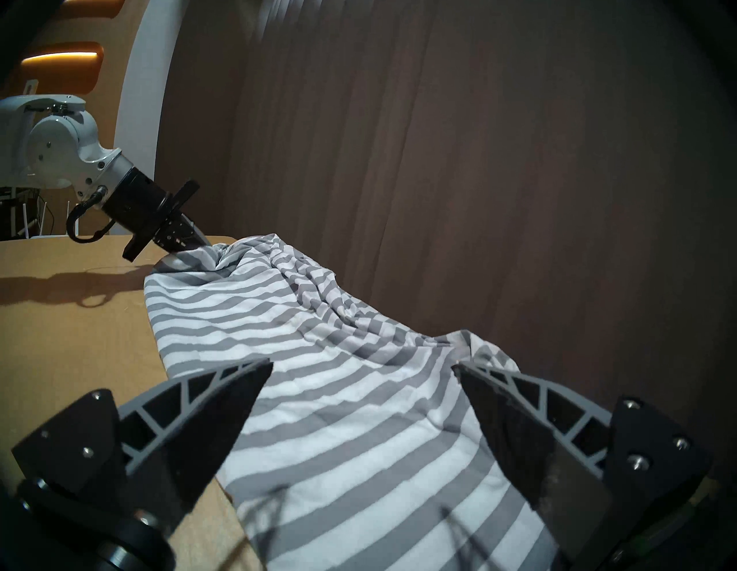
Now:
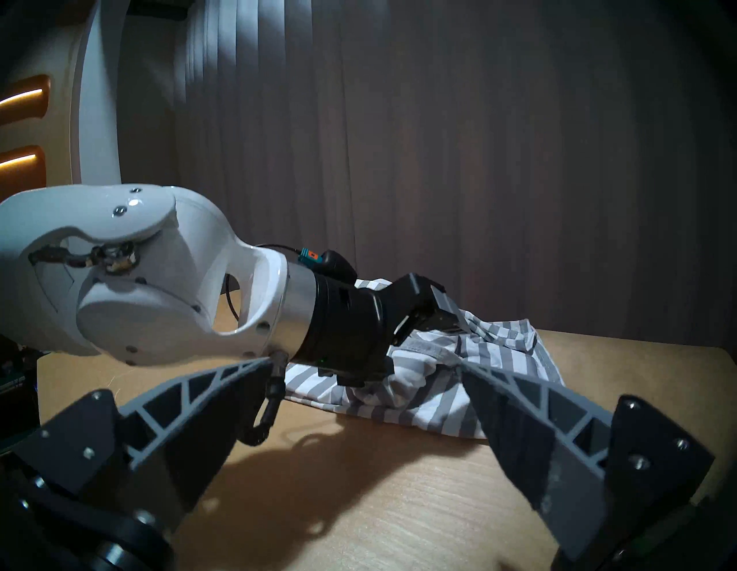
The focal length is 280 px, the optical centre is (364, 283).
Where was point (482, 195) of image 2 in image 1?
[556, 214]
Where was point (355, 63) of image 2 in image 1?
[443, 27]
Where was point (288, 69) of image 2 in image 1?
[368, 23]
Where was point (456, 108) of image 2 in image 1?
[551, 99]
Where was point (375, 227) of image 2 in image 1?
[412, 218]
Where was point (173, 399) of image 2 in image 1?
on the gripper
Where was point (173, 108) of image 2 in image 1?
[246, 47]
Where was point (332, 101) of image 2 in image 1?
[405, 63]
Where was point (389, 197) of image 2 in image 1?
[439, 186]
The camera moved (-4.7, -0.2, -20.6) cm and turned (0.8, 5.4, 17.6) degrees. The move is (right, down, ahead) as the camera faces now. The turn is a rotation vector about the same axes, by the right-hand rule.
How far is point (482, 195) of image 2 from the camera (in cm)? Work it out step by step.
Same point in image 1: (556, 214)
Lens distortion: too large to triangulate
Estimated depth ≈ 91.2 cm
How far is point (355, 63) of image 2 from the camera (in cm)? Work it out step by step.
Same point in image 1: (443, 27)
Lens distortion: too large to triangulate
Estimated depth ≈ 105.5 cm
